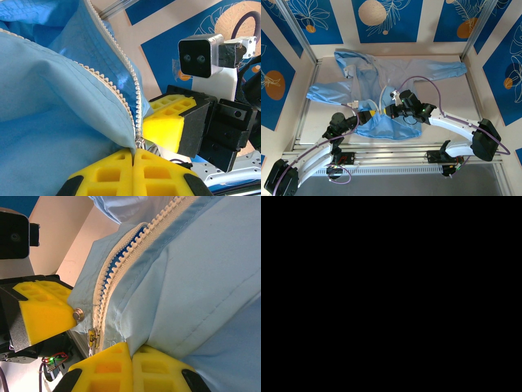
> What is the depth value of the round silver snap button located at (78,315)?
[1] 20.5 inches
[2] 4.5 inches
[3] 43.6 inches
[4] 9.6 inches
[2]
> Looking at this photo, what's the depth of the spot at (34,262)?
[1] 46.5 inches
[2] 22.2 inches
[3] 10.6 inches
[2]
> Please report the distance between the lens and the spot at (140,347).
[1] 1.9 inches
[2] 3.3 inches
[2]
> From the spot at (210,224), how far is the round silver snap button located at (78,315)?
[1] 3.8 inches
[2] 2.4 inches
[1]
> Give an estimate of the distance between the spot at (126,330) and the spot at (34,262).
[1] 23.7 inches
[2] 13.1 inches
[1]
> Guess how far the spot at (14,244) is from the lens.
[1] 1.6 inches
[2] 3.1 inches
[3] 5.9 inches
[3]
